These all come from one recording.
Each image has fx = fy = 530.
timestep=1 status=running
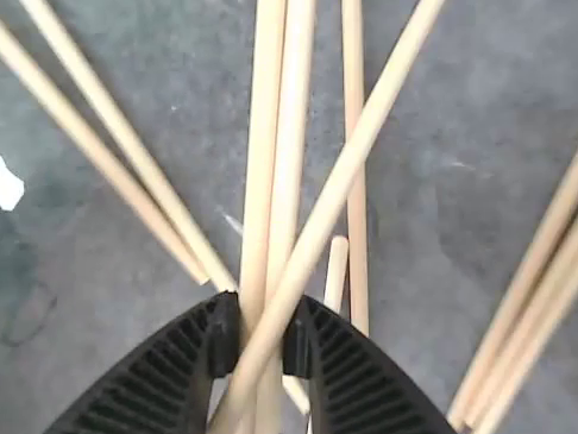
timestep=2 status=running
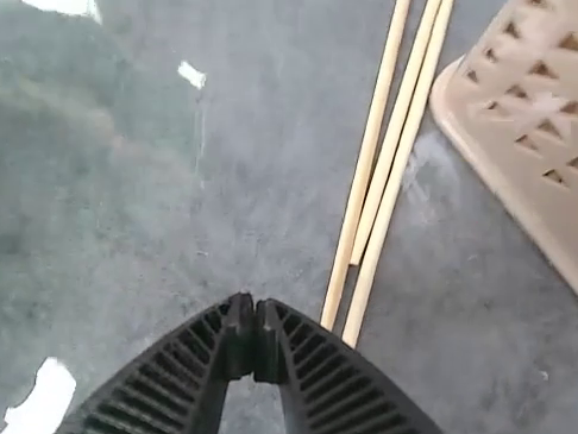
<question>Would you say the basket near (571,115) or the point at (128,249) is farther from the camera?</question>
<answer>the point at (128,249)</answer>
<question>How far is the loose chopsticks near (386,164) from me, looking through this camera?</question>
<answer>221 mm</answer>
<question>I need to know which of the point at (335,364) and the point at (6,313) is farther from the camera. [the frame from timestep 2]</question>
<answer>the point at (6,313)</answer>
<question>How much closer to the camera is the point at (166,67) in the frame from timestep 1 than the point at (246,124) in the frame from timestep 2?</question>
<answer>59 mm</answer>
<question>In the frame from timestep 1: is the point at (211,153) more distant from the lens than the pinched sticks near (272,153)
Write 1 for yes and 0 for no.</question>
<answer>1</answer>
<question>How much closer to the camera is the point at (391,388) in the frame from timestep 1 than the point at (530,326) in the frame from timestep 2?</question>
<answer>121 mm</answer>
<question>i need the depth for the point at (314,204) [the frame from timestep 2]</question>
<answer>219 mm</answer>
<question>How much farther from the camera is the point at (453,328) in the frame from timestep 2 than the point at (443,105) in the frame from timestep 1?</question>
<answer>48 mm</answer>
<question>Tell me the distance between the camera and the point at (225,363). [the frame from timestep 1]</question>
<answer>117 mm</answer>
